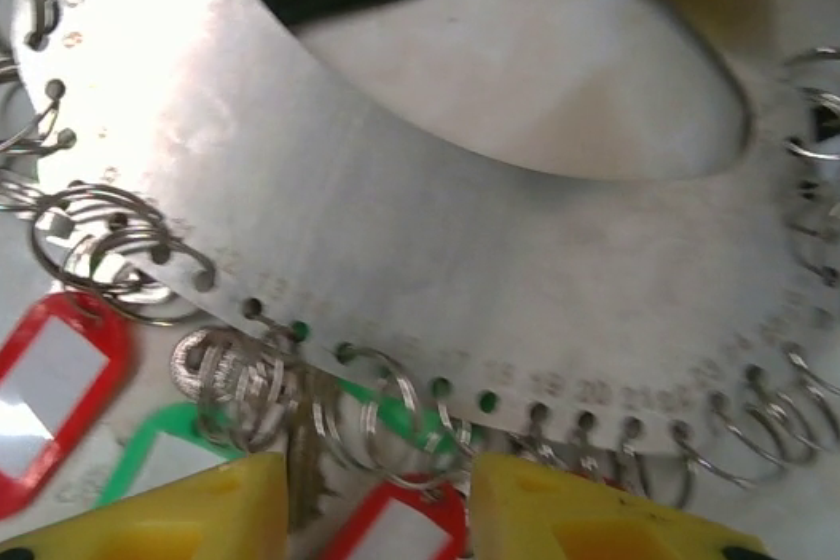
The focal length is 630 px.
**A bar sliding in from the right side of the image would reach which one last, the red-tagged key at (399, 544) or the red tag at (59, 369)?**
The red tag

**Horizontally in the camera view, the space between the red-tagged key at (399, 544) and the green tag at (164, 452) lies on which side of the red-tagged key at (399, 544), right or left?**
Left

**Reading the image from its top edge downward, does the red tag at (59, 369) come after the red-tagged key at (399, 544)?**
No

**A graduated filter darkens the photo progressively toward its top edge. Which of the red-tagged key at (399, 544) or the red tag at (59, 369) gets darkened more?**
The red tag

